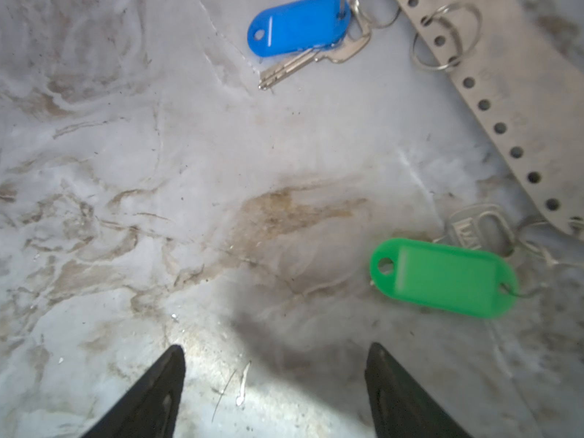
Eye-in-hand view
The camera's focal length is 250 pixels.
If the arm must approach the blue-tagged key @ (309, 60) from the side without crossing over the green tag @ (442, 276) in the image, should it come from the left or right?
left
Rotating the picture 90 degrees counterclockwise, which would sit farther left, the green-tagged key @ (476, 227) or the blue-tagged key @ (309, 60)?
the blue-tagged key
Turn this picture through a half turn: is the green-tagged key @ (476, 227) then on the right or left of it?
left
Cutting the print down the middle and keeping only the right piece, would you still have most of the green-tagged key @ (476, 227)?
yes
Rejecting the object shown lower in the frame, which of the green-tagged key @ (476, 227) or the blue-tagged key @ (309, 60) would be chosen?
the blue-tagged key
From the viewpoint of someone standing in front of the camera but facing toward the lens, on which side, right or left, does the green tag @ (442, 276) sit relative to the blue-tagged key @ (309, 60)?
left
